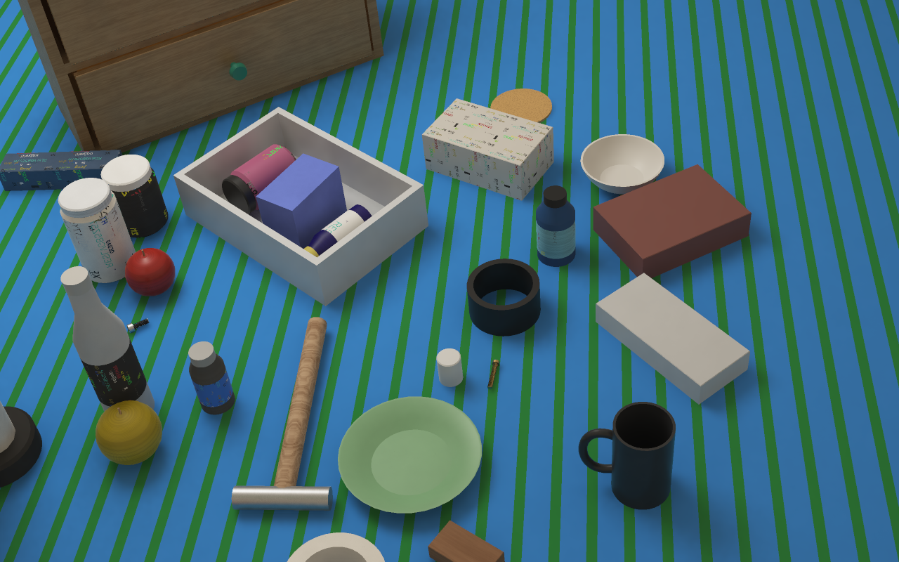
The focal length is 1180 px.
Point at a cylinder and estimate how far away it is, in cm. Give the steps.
Pixel: (449, 367)
Edges: (447, 348), (452, 386)
Apparent size = sqrt((452 - 447)^2 + (386 - 348)^2) = 38 px
True size ≈ 4.8 cm
Depth = focal length * true size / apparent size = 1180 * 4.8 / 38 = 149.1 cm
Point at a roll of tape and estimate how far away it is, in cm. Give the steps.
Pixel: (503, 314)
Edges: (502, 258), (505, 336)
Apparent size = sqrt((505 - 502)^2 + (336 - 258)^2) = 78 px
True size ≈ 10.4 cm
Depth = focal length * true size / apparent size = 1180 * 10.4 / 78 = 157.3 cm
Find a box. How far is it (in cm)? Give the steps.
Pixel: (671, 222)
Edges: (610, 247), (732, 195)
Apparent size = sqrt((732 - 610)^2 + (247 - 195)^2) = 133 px
True size ≈ 18.0 cm
Depth = focal length * true size / apparent size = 1180 * 18.0 / 133 = 159.7 cm
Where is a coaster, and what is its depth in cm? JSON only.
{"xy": [524, 104], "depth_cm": 183.8}
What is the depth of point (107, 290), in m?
1.618
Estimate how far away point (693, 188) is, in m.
1.606
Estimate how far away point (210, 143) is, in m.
1.838
